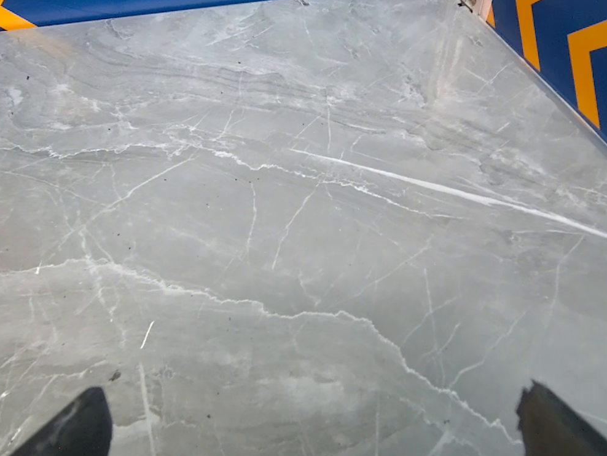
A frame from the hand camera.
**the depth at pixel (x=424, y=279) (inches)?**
Looks like 8.1 in.

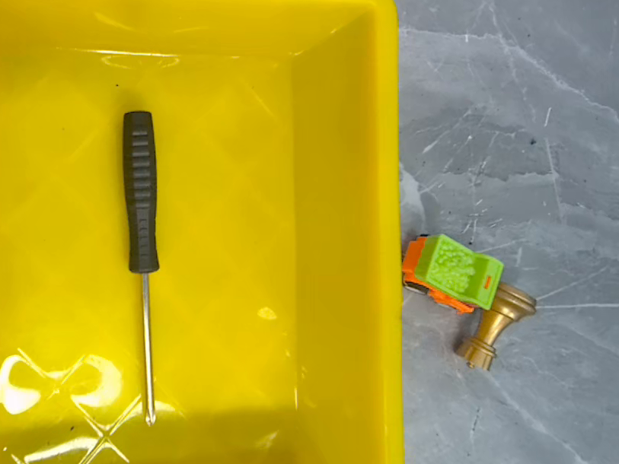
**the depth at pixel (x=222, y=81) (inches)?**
Looks like 10.7 in.

